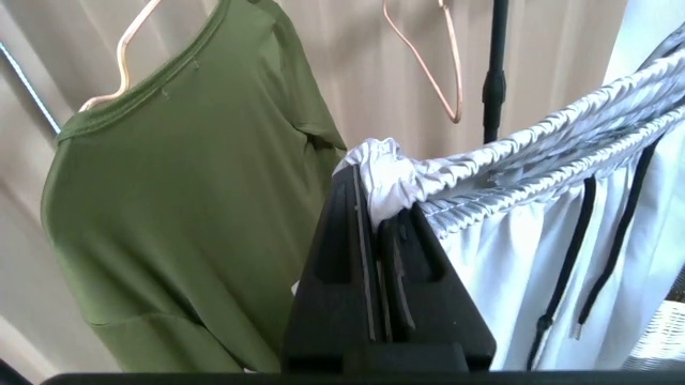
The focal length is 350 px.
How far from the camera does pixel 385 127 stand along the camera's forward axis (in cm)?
74.2

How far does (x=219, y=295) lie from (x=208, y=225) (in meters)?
0.070

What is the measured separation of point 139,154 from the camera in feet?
0.805

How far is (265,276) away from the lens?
1.348 feet

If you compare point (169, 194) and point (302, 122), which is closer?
point (169, 194)

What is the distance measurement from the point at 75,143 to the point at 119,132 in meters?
0.030

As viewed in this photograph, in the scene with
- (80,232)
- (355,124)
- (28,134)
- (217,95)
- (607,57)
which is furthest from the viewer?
(607,57)

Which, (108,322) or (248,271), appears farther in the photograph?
(248,271)

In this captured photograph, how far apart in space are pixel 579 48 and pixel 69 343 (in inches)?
51.88

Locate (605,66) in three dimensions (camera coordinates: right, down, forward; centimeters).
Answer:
(75.6, -36.0, 98.7)

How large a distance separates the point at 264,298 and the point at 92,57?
0.375 metres

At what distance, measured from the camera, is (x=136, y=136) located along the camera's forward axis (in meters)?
0.243

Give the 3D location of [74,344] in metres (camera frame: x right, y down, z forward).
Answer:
(-0.485, 0.278, 0.630)

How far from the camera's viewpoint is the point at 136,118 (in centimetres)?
24.2

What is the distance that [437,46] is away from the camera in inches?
27.69

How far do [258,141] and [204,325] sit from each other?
193 millimetres

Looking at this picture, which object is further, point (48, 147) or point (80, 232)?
point (48, 147)

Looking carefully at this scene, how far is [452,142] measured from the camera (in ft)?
2.778

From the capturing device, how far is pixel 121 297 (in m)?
0.237

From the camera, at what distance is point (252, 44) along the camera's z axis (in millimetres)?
359

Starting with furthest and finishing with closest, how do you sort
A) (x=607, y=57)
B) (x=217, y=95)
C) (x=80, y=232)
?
1. (x=607, y=57)
2. (x=217, y=95)
3. (x=80, y=232)

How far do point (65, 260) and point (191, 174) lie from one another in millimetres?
110

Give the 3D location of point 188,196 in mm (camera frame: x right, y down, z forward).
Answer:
(-127, 3, 294)
